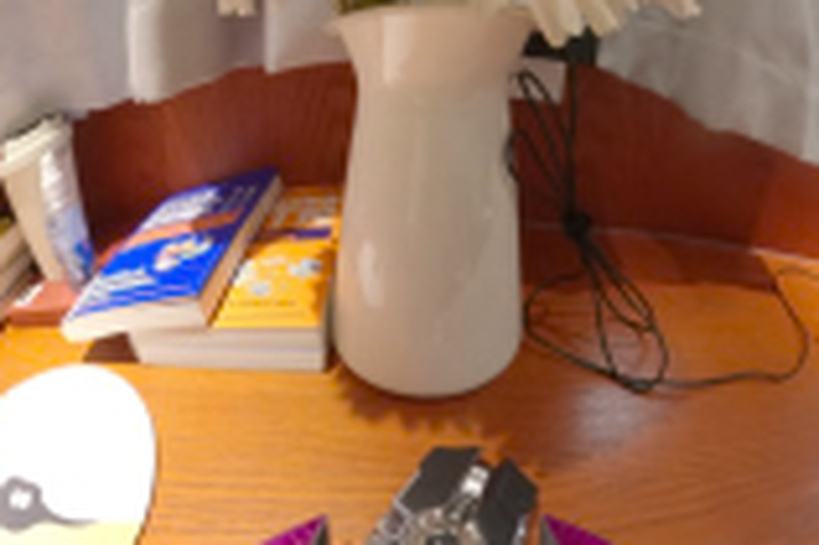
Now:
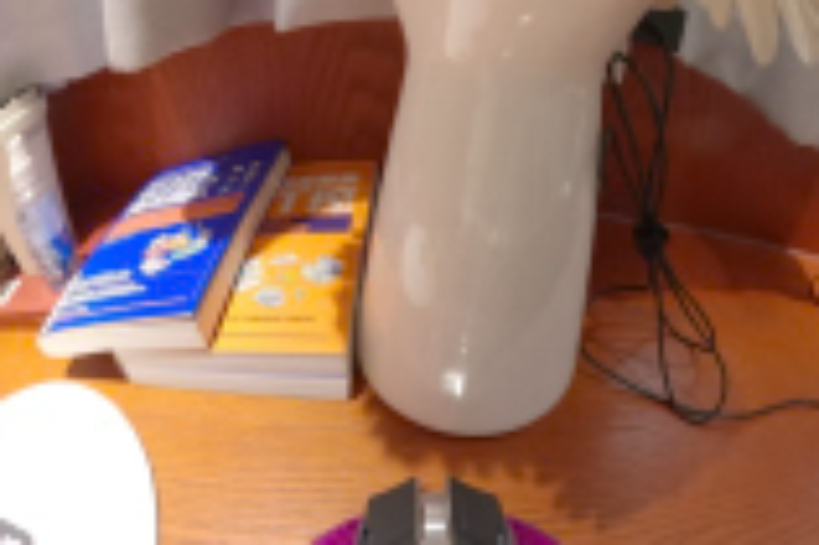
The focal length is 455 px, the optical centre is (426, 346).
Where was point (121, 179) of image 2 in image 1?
[137, 202]
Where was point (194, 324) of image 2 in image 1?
[197, 304]
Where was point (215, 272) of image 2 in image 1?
[216, 266]
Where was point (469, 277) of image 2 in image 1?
[408, 251]
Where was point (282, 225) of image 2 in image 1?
[274, 235]
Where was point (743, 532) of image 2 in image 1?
[692, 485]
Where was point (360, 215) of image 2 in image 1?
[337, 226]
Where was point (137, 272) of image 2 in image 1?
[150, 269]
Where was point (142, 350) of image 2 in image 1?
[152, 330]
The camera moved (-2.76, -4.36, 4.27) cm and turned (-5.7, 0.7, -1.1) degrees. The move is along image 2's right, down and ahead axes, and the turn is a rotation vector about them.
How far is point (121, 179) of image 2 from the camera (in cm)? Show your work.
Same point in image 1: (137, 202)
Lens distortion: too large to triangulate
Depth by eye ≈ 35.4 cm
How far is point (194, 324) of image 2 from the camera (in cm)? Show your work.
Same point in image 1: (197, 304)
Lens distortion: too large to triangulate
Depth by eye ≈ 21.2 cm
